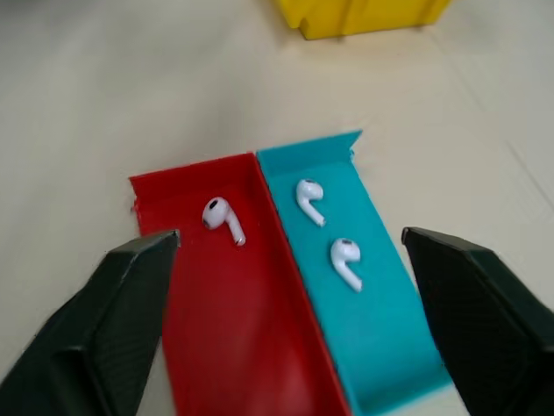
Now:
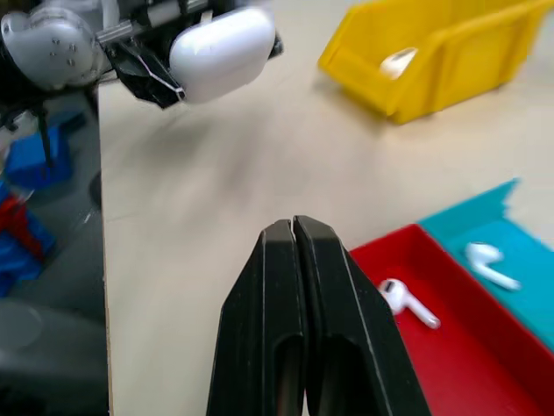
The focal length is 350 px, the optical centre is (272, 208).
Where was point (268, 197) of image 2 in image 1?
[144, 86]
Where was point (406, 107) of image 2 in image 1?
[314, 23]
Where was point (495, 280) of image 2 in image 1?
[310, 214]
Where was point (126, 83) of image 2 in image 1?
out of view
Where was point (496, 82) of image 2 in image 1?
[417, 19]
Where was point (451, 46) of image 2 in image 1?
out of view
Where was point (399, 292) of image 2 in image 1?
[222, 210]
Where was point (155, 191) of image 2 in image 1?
[21, 46]
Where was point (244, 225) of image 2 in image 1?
[109, 111]
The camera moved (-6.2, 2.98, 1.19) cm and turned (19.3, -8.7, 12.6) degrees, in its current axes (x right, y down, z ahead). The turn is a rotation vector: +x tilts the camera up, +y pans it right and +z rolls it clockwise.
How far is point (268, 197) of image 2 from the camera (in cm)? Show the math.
Match in image 1: (144, 86)
Lens distortion: small
Without the rotation = (144, 86) rotated by (-19.3, 8.7, -12.6) degrees = (197, 233)
Disparity in x = 197 − 268 = -71 px
Pixels from centre = 197 − 272 = -75 px
Depth = (focal length × move right − pixels from centre × move ahead) / disparity = (350 × (-6.2) − (-75) × 1.19) / (-71) = (-2170 − (-89.25)) / (-71) = -2080.75 / (-71) = 29.3 cm
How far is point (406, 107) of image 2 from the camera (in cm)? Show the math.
Match in image 1: (314, 23)
Lens distortion: small
Without the rotation = (314, 23) rotated by (-19.3, 8.7, -12.6) degrees = (336, 143)
Disparity in x = 336 − 406 = -70 px
Pixels from centre = 336 − 272 = 64 px
Depth = (focal length × move right − pixels from centre × move ahead) / disparity = (350 × (-6.2) − 64 × 1.19) / (-70) = (-2170 − 76.16) / (-70) = -2246.16 / (-70) = 32.1 cm
